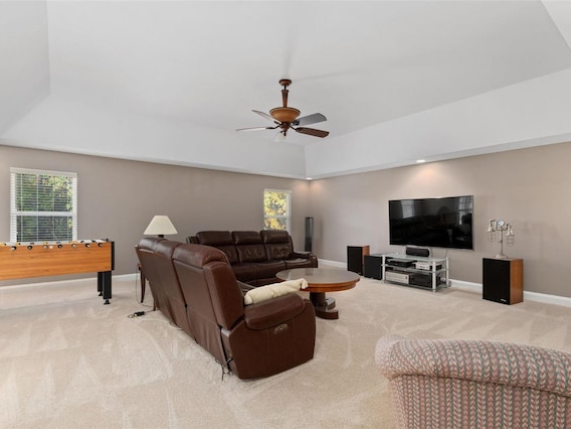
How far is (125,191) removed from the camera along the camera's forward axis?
6.43 m

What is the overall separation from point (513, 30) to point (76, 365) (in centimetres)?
506

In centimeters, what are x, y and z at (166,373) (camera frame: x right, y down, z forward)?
(-97, 129, 260)

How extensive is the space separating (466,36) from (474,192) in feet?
10.5

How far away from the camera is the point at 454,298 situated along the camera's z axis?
16.3 feet

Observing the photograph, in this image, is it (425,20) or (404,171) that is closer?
(425,20)

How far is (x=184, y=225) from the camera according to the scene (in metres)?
7.14

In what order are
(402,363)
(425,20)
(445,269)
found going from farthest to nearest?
(445,269) → (425,20) → (402,363)

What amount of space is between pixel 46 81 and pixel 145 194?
2728mm

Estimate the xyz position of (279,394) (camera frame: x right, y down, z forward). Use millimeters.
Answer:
(-39, 1291, 2277)

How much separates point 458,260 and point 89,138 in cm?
691

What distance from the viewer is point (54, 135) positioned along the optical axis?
5.17 meters

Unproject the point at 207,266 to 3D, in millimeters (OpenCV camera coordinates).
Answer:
(-562, 375, 2298)

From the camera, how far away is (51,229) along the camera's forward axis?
5.74 metres

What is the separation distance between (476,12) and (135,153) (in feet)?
18.0

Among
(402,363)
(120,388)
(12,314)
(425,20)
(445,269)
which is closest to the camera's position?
(402,363)

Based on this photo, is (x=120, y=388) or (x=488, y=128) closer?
(x=120, y=388)

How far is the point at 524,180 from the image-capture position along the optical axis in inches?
196

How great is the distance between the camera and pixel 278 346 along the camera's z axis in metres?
2.54

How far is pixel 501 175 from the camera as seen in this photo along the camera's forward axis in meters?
5.24

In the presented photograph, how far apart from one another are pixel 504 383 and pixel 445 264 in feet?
18.1

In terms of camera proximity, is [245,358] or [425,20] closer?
[245,358]

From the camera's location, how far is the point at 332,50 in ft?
11.4
